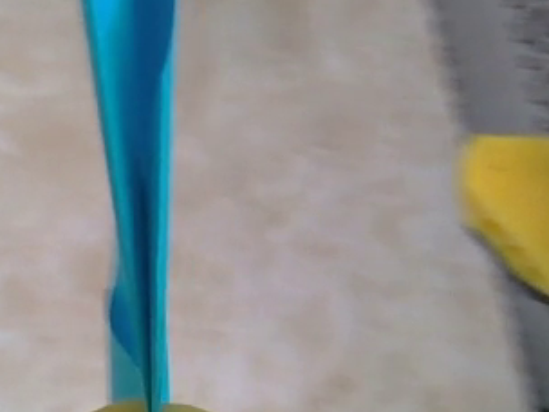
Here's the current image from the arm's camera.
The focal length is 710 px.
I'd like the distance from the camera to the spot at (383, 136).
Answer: 55.8 centimetres
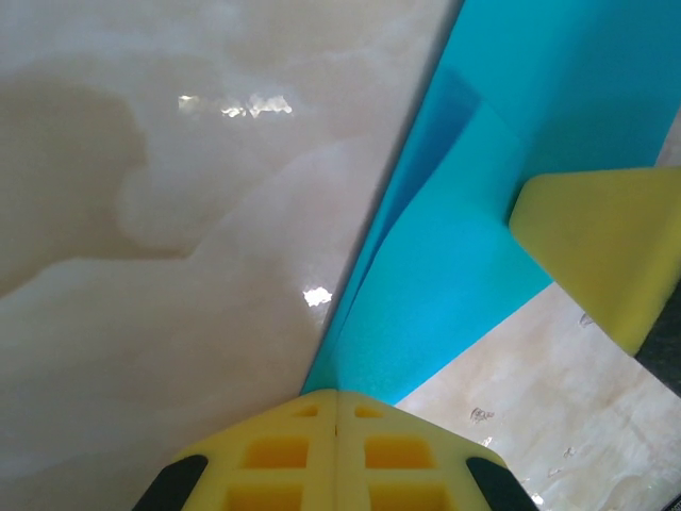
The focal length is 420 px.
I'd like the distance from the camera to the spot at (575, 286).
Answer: 7.6 centimetres
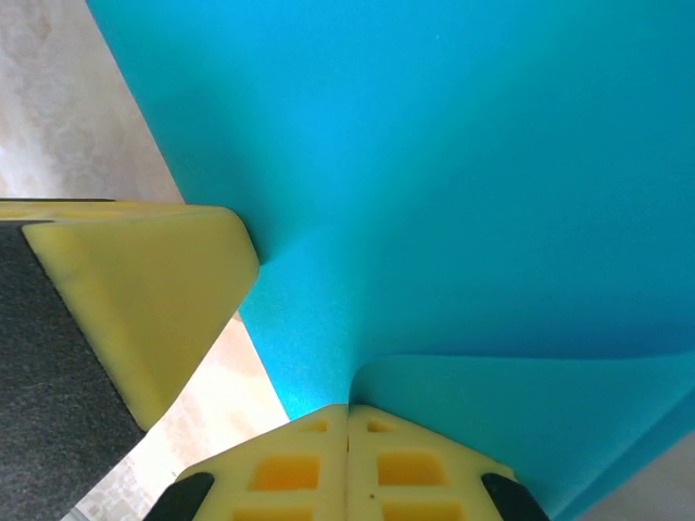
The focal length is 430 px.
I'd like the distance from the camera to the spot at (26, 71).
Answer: 12.6 centimetres
